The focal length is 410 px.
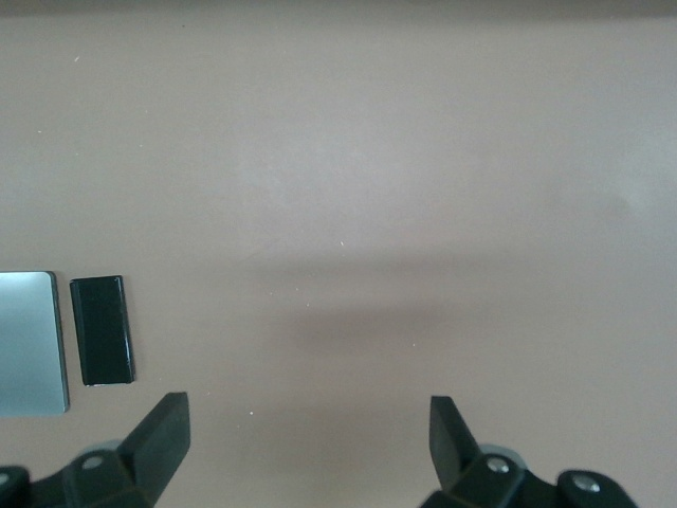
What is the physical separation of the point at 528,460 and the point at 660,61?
1.948 feet

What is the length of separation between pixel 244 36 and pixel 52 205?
355 millimetres

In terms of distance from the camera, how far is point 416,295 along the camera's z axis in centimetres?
58.3

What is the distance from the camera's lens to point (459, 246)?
22.67 inches

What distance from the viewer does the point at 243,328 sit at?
0.587m

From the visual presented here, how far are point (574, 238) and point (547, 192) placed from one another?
0.256ft

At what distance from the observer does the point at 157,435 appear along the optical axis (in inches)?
4.82

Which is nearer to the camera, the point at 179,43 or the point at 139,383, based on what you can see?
the point at 179,43

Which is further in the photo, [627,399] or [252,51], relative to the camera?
[627,399]

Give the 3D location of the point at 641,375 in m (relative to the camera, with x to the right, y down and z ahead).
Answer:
(0.443, 0.176, 0.598)

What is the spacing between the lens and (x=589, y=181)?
22.32 inches

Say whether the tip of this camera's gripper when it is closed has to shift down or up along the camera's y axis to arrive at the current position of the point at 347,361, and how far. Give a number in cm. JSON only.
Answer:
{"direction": "down", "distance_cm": 9.3}

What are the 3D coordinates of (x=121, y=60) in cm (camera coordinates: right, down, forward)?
(-29.6, -26.2, 54.6)

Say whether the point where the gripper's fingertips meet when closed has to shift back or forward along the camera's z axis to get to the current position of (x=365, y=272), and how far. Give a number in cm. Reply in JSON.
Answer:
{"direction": "forward", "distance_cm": 41.5}

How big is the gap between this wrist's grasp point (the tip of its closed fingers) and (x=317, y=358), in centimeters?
43.8

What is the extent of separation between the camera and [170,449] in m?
0.135

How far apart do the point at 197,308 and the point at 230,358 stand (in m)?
0.086

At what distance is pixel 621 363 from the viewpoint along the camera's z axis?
596mm

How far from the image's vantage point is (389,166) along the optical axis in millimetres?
563

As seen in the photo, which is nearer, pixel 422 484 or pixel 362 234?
pixel 362 234

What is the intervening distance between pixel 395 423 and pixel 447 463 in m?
0.515

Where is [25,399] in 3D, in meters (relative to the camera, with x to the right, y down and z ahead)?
(-0.456, 0.208, 0.587)

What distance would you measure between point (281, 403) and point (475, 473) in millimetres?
536

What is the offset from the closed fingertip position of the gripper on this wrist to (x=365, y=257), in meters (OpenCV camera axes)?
(0.045, -0.057, 0.413)

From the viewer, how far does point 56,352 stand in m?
0.580
